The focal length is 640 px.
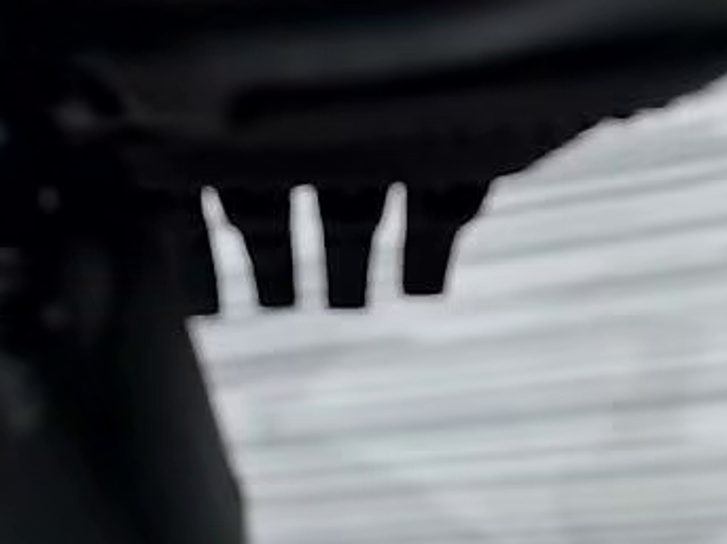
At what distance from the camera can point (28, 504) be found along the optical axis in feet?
0.213

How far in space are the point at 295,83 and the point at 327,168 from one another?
15mm

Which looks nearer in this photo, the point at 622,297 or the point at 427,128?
the point at 427,128

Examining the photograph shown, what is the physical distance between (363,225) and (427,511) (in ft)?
1.772

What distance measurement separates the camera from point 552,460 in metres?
0.599

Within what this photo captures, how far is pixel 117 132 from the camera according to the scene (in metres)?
0.061

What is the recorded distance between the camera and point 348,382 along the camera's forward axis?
0.667 meters

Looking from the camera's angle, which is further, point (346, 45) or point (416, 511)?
point (416, 511)

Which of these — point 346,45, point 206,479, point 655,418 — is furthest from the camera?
point 655,418

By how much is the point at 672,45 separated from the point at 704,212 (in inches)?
27.32

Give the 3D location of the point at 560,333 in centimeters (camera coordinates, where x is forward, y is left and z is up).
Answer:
(64.4, -19.6, -6.2)

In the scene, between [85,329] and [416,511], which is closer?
[85,329]

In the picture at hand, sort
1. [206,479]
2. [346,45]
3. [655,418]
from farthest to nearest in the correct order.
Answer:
[655,418] → [206,479] → [346,45]

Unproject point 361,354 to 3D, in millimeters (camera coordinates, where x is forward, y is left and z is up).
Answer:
(675, 3, -89)

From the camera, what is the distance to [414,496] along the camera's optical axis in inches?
24.04

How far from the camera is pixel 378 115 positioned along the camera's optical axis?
0.195 feet

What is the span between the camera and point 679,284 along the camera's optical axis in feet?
2.120

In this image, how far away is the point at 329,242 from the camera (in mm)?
129

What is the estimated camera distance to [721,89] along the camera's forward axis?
715 millimetres

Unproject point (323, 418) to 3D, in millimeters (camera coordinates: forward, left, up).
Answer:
(659, 43, -153)

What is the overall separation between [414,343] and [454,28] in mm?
625

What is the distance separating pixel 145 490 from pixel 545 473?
582 mm

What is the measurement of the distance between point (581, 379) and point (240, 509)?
0.586 metres
